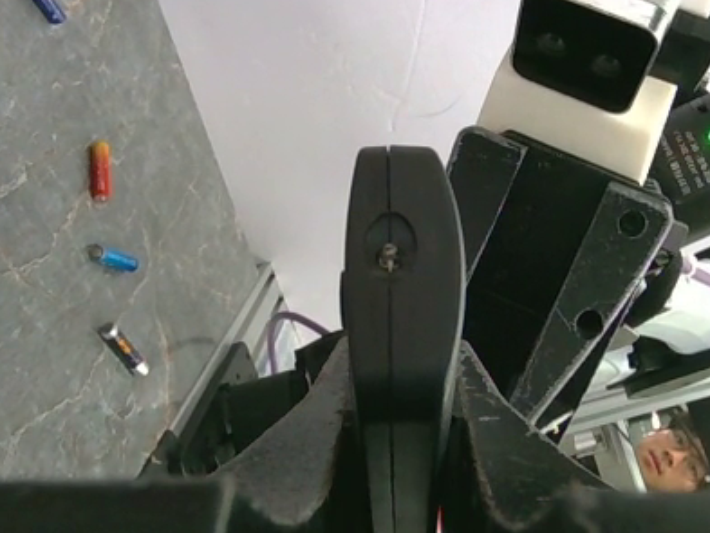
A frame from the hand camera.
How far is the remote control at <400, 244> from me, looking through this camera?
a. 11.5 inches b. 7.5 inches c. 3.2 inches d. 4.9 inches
c
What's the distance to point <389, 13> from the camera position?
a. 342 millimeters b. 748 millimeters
b
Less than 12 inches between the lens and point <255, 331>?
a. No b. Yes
a
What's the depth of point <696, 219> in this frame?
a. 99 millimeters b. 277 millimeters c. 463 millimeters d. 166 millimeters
b
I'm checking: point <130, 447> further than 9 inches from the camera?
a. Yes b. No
a
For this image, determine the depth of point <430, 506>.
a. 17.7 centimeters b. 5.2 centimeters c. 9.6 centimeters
c
